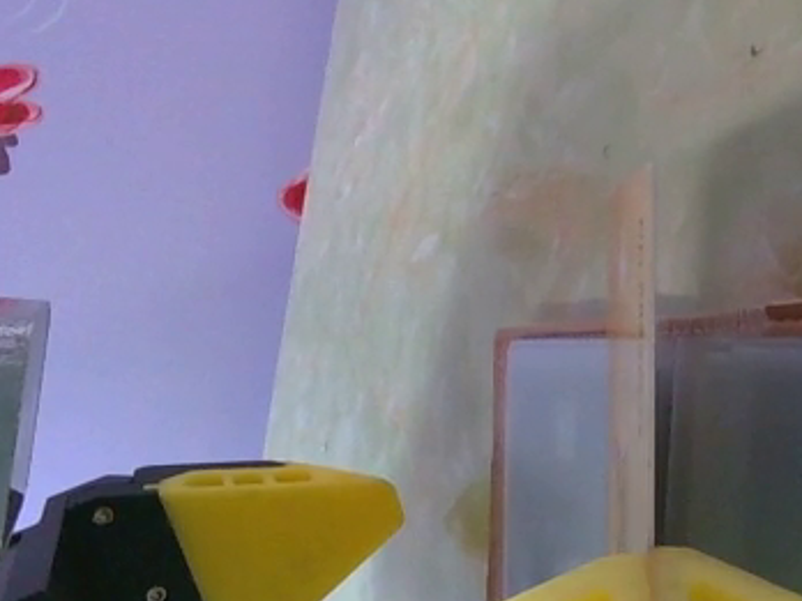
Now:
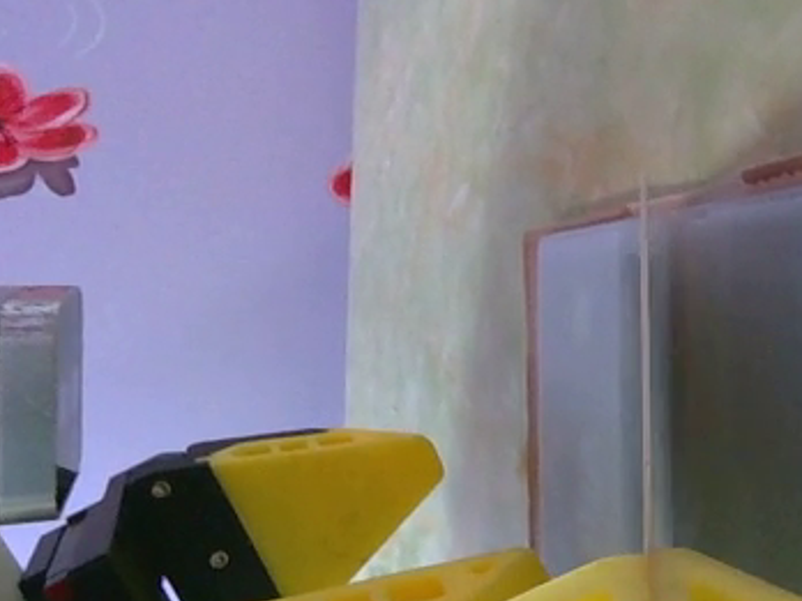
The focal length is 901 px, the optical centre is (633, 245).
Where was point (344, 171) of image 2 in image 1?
[297, 184]
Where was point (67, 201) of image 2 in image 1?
[0, 180]
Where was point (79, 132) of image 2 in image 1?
[22, 110]
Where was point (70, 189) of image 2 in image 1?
[4, 169]
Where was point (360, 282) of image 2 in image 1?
[302, 303]
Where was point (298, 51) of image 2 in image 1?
[265, 57]
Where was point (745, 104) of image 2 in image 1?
[762, 235]
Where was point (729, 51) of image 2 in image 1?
[750, 177]
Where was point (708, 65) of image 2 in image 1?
[725, 185]
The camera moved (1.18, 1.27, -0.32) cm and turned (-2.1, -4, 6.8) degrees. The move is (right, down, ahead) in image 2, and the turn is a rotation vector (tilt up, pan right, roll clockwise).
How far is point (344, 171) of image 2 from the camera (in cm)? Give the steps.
Match in image 1: (297, 184)
Lens distortion: small
Corrected for the turn = (297, 184) rotated by (2.1, 4, -6.8) degrees = (359, 188)
Disparity in y = 188 − 171 = 17 px
Pixels from centre = 188 − 245 = -57 px
Depth = (focal length × move down − pixels from centre × move ahead) / disparity = (901 × 1.27 − (-57) × (-0.32)) / 17 = (1144.27 − 18.24) / 17 = 1126.03 / 17 = 66.2 cm
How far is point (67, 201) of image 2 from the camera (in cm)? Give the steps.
Match in image 1: (0, 180)
Lens distortion: too large to triangulate
Estimated depth ≈ 58.7 cm
